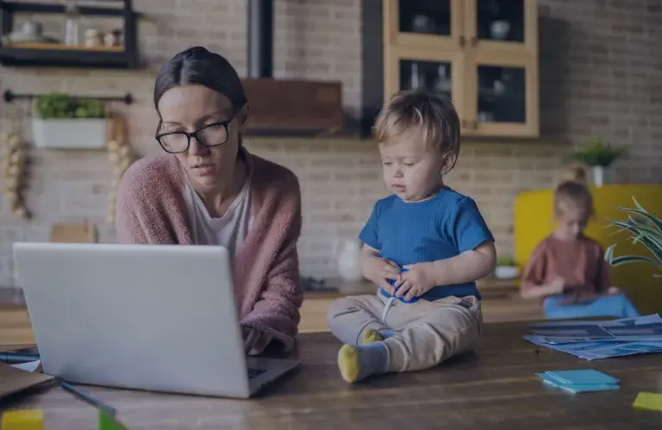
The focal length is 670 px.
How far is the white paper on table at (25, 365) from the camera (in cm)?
107.6
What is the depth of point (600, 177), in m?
3.736
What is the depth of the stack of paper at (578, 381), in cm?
97.0
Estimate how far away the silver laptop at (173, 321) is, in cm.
87.5
